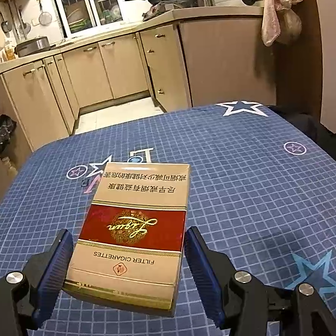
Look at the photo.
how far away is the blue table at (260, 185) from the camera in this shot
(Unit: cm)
roughly 29.2 cm

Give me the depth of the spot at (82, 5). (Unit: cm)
roughly 219.3 cm

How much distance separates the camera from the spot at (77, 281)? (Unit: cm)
roughly 9.3 cm

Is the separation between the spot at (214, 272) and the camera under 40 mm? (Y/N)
N

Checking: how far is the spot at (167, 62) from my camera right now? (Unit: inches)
roughly 47.4 in

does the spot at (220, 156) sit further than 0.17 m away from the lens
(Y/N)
Y

